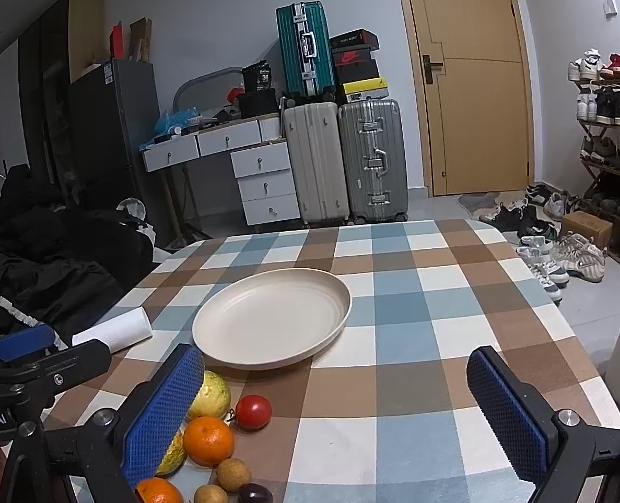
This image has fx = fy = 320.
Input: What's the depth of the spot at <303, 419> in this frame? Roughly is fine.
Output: Around 27 cm.
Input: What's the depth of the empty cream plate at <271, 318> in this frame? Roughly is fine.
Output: Around 42 cm.
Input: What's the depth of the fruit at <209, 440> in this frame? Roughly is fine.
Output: Around 22 cm.
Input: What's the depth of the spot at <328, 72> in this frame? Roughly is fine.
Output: Around 185 cm.
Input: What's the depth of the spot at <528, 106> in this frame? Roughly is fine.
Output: Around 224 cm.
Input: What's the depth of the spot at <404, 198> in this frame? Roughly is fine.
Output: Around 201 cm.
